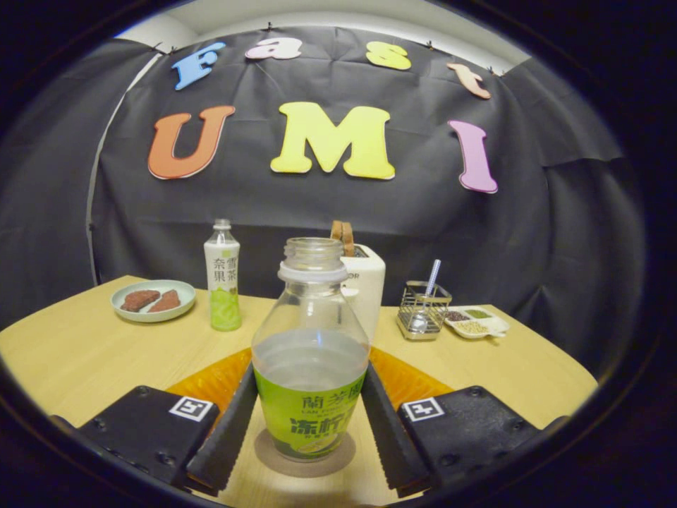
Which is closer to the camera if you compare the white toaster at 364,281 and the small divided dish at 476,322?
The white toaster

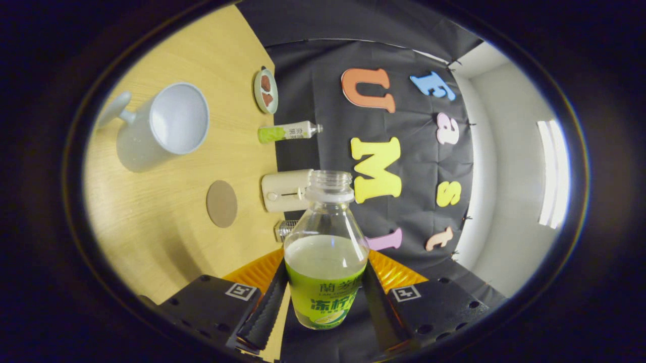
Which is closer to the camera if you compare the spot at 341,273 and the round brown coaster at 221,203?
The spot at 341,273

